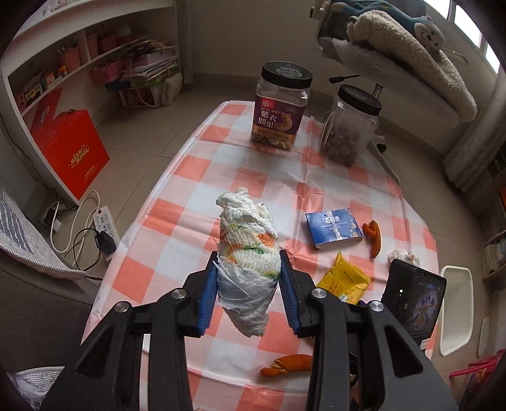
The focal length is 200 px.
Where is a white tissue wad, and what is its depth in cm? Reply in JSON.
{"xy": [248, 264], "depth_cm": 9.8}
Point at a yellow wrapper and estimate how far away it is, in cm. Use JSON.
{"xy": [345, 280], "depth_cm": 24.6}
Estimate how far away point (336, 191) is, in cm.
34.7
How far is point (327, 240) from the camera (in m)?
0.276
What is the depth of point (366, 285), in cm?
24.3
